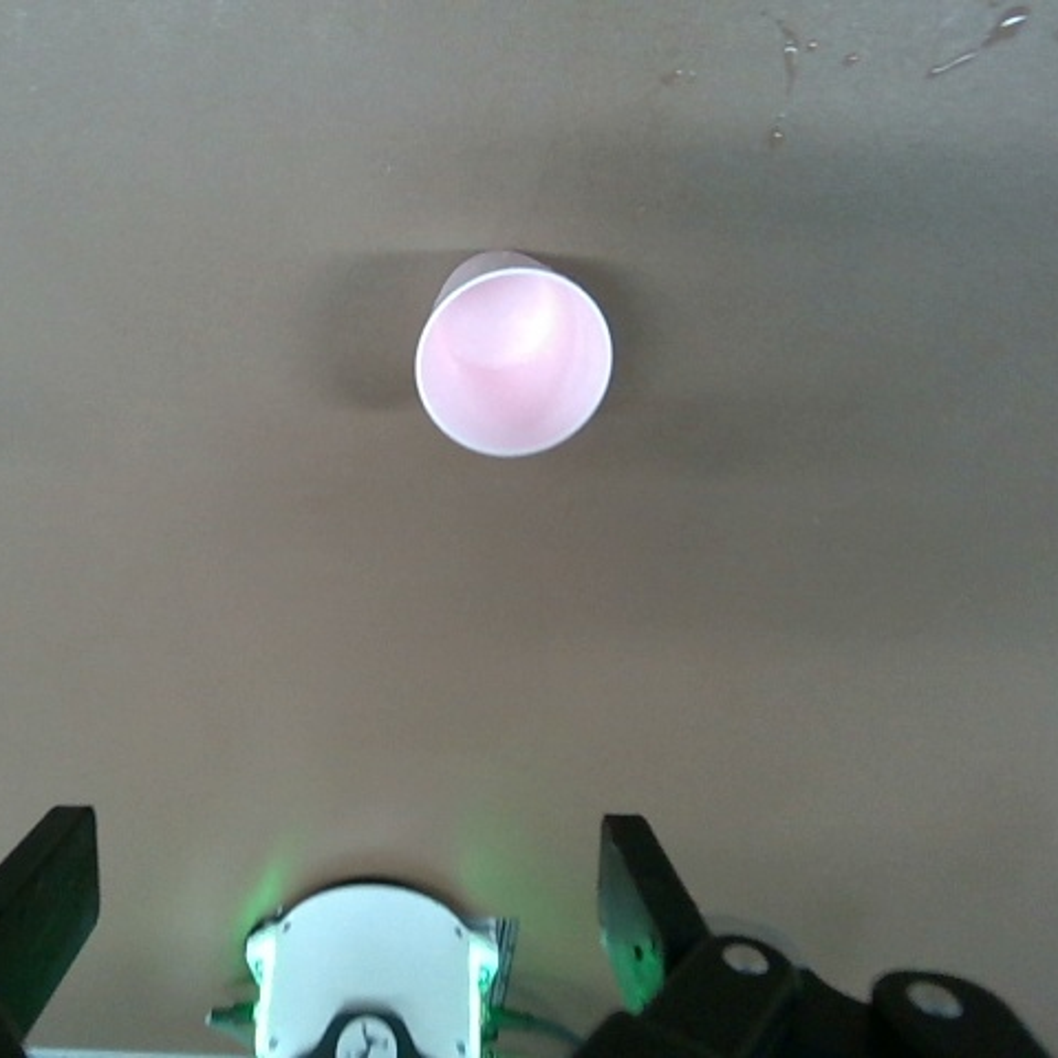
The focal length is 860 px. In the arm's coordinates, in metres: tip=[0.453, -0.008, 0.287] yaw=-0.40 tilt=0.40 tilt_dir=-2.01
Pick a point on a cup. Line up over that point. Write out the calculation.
Cup: pixel (516, 340)
Going straight down, the gripper lands at: (390, 385)
Gap right in the image ≈ 0.061 m
Gap up in the image ≈ 0.026 m
Image right, in the arm's axes = (cos(yaw), sin(yaw)) = (cos(-0.40), sin(-0.40)) = (0.921, -0.389)
Image up, in the arm's axes = (-sin(yaw), cos(yaw)) = (0.389, 0.921)
Move = gap right * image right + gap up * image up = 0.061 * (0.921, -0.389) + 0.026 * (0.389, 0.921) = (0.066, 0.000) m
Target = tip + move = (0.453, -0.008) + (0.066, 0.000) = (0.519, -0.008) m
Length of the move = sqrt(0.066^2 + 0.000^2) = 0.066 m
Lined up before the move (within 0.02 m)? 0.066 >= 0.02, so no
